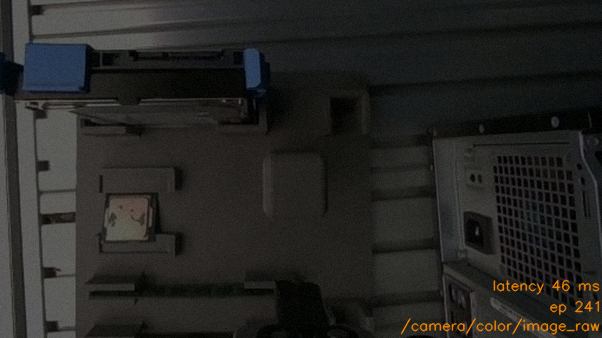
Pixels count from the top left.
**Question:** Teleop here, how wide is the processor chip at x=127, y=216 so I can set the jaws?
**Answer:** 1.3 inches

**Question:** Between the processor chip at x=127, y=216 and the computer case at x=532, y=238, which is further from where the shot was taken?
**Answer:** The processor chip

